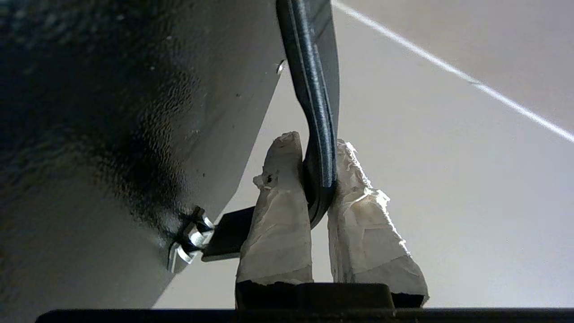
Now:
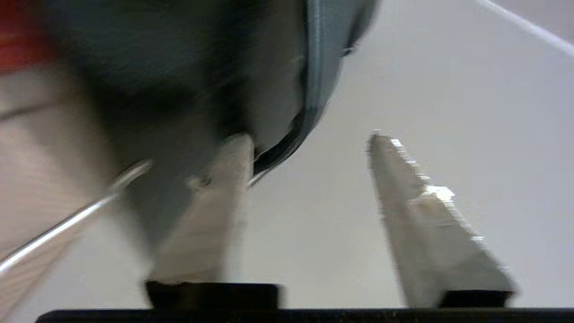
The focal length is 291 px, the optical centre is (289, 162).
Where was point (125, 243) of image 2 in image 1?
out of view
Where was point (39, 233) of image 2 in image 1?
out of view
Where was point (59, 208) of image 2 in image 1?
out of view
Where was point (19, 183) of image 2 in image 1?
out of view
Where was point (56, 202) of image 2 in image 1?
out of view
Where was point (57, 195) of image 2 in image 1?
out of view
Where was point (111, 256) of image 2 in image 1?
out of view
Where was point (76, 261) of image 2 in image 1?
out of view
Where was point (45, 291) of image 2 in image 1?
out of view
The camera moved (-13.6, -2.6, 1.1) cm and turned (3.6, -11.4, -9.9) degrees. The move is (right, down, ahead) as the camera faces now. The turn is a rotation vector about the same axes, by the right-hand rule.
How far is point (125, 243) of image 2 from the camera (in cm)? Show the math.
In image 1: out of view, so can't triangulate
Estimated depth ≈ 33.6 cm
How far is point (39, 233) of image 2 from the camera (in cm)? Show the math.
In image 1: out of view, so can't triangulate
Estimated depth ≈ 28.2 cm
